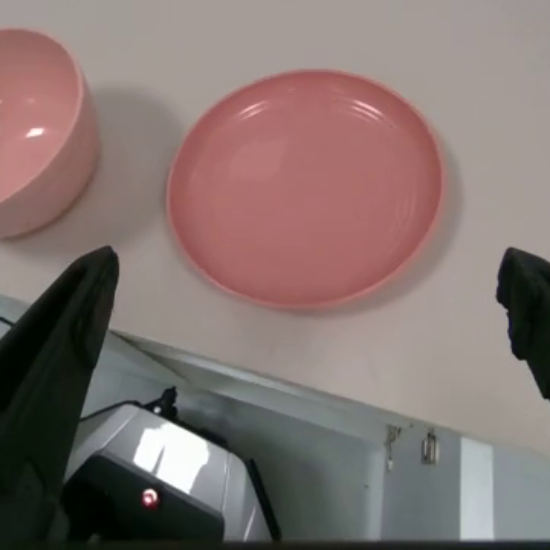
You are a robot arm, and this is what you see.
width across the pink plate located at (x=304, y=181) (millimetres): 165
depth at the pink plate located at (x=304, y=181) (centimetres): 31.8
